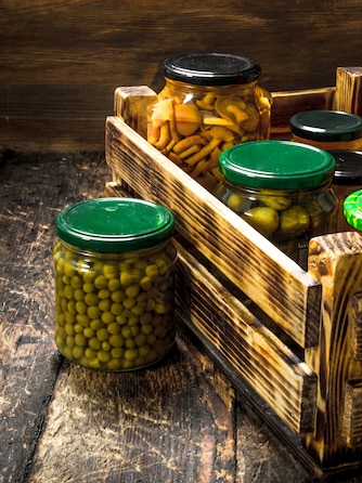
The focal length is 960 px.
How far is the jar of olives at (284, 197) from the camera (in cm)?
89.4
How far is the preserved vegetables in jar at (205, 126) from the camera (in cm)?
105.5
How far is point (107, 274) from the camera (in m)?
0.900
